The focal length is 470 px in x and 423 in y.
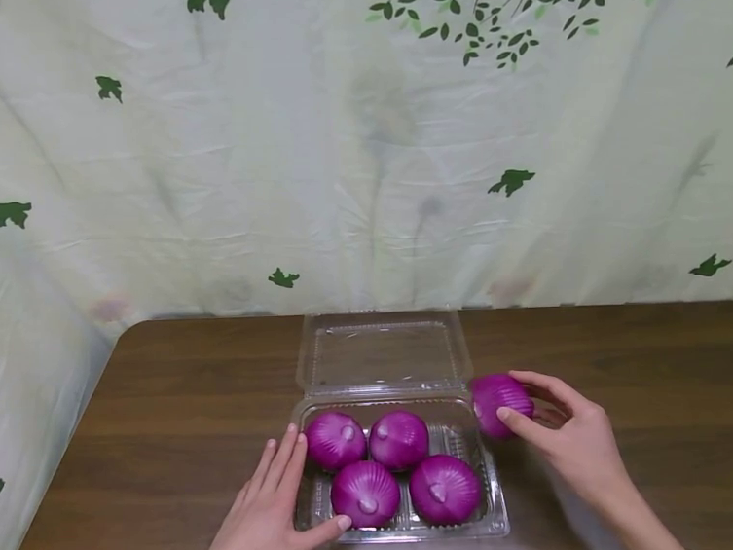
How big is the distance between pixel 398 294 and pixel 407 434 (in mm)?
245

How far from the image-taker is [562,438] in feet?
1.39

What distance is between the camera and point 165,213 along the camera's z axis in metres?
0.58

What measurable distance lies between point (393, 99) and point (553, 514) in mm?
514

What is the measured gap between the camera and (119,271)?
677 mm

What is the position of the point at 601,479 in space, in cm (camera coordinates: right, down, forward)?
(20.0, 19.4, 39.9)

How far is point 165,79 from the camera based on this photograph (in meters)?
0.46

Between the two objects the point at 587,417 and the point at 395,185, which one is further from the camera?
the point at 395,185

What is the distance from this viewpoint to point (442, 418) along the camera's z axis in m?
0.61

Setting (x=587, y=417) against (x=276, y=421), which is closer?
(x=587, y=417)

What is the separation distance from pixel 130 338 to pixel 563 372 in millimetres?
656

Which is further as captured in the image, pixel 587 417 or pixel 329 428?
pixel 329 428

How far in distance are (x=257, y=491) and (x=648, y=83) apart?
23.63 inches

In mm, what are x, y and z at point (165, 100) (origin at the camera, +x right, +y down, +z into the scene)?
(-204, -196, 472)

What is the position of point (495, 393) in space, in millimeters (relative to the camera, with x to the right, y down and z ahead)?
(135, 138, 488)

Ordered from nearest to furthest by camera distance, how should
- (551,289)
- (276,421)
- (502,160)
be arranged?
(502,160) → (276,421) → (551,289)

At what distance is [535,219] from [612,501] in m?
0.35

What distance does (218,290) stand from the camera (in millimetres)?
709

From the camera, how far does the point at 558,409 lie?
1.674 ft

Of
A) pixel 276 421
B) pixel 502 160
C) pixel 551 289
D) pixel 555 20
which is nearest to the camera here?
pixel 555 20

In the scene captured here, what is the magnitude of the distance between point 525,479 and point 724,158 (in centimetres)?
45.7

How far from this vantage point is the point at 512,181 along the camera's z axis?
56.3 centimetres

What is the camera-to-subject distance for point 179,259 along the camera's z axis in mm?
655
